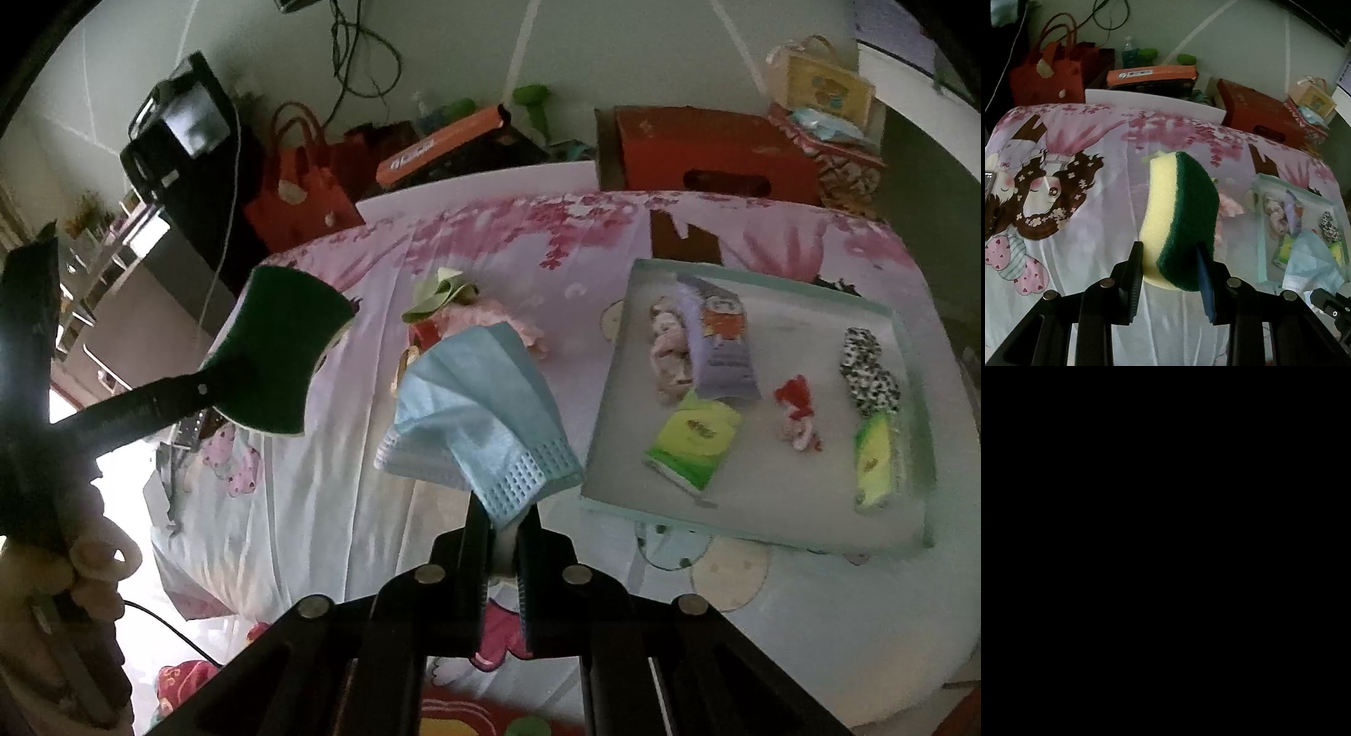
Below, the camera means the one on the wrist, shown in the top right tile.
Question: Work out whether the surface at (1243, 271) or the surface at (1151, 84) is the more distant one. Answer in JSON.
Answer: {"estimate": "surface at (1151, 84)"}

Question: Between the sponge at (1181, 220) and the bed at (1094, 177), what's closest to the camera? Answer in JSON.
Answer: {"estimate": "sponge"}

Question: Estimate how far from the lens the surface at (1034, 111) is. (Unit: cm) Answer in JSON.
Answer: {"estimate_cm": 41.1}

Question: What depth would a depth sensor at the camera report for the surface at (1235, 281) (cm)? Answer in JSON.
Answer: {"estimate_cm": 7.5}

